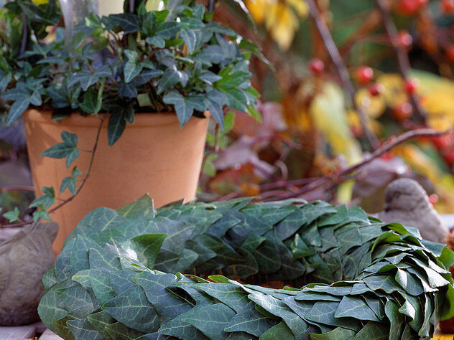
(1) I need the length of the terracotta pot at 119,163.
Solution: 13.3 cm.
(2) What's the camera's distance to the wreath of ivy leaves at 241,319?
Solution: Close to 75.7 cm.
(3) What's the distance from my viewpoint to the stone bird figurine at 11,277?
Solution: Estimated at 87.1 cm.
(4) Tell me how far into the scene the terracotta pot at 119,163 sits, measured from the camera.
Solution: The camera is 92.8 cm from the terracotta pot at 119,163.
